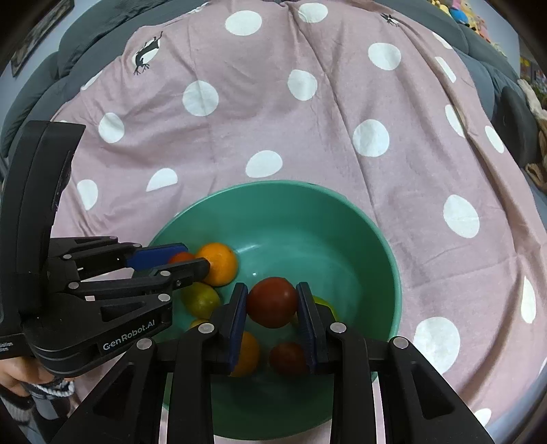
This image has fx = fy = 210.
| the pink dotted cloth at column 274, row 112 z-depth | 35 cm |
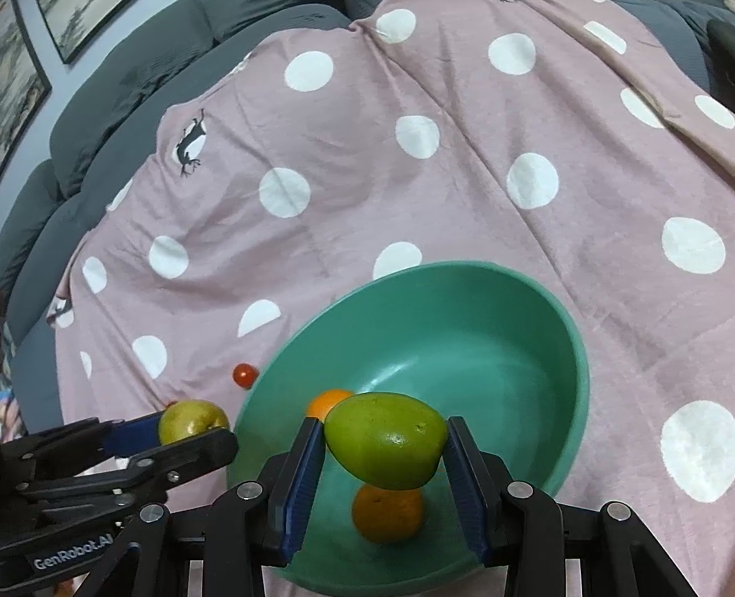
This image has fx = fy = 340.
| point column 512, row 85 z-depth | 34 cm |
